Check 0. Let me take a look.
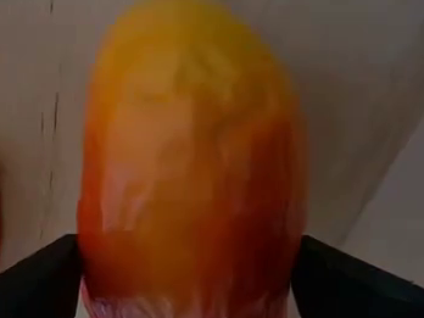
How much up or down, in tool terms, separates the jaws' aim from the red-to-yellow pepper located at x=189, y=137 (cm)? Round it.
4 cm up
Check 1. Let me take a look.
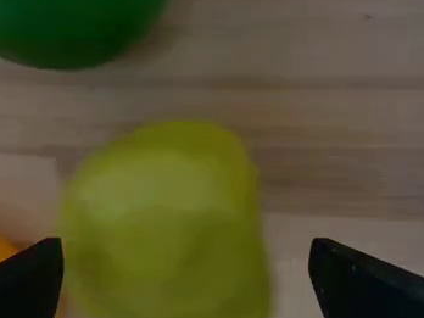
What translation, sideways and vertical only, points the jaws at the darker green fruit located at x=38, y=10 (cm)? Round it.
4 cm to the left / 6 cm up
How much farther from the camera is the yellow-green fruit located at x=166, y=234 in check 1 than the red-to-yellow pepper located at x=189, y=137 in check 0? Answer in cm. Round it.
3 cm
